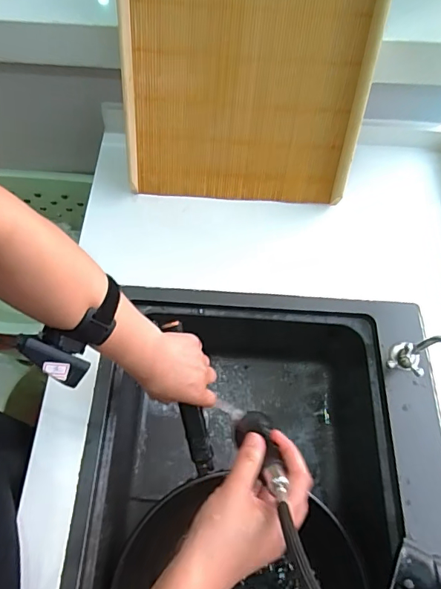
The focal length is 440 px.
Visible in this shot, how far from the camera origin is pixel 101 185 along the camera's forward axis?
733 mm

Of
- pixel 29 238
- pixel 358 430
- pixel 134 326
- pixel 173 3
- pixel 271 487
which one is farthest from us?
pixel 358 430

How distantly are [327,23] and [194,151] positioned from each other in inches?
10.12

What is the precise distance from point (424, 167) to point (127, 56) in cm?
57.1

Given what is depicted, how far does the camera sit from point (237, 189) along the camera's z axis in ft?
2.374

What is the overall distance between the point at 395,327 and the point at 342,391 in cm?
17.7

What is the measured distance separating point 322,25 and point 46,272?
1.587 feet

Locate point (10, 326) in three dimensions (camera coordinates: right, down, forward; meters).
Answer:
(-0.435, 0.064, 0.909)

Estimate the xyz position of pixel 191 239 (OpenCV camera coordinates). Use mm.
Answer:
(-51, -96, 755)

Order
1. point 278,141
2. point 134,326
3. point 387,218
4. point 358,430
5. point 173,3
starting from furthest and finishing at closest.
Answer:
point 387,218 → point 358,430 → point 278,141 → point 173,3 → point 134,326

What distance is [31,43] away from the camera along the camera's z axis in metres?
0.597

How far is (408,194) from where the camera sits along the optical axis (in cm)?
85.5

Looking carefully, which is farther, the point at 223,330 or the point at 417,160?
the point at 417,160

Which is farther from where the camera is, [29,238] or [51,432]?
[51,432]

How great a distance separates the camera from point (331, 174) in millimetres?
698

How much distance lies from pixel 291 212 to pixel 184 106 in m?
0.253

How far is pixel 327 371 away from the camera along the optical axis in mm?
801

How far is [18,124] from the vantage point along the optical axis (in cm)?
81.4

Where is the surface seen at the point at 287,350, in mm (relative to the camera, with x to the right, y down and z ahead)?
(116, 95, 779)

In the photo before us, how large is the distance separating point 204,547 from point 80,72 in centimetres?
66.2

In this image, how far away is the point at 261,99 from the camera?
0.612 meters

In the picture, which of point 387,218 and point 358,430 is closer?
point 358,430

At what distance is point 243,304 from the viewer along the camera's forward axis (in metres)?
0.666
